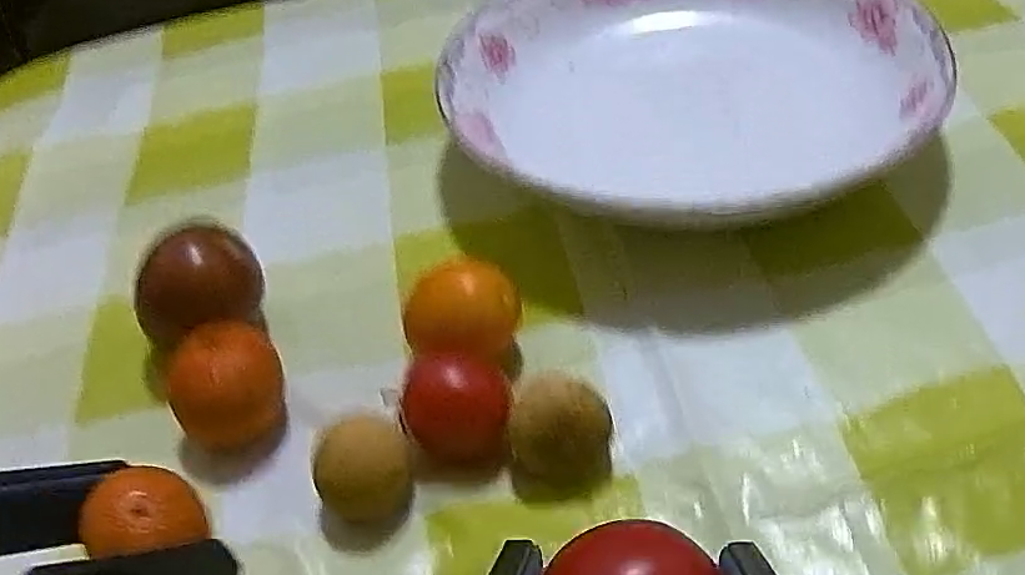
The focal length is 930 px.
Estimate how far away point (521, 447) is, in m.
0.227
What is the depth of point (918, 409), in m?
0.238
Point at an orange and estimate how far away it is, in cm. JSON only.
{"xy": [226, 376], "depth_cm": 22.9}
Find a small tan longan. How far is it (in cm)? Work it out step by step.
Position in the image: (357, 454)
Opposite edges: (362, 414), (362, 523)
Span in the image = 523 - 414 = 109 px
Actual span ~ 2.7 cm
Depth = focal length * actual span / span in the image = 930 * 2.7 / 109 = 23.0 cm
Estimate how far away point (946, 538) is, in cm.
21.2
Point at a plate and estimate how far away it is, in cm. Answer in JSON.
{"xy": [739, 77], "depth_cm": 34.0}
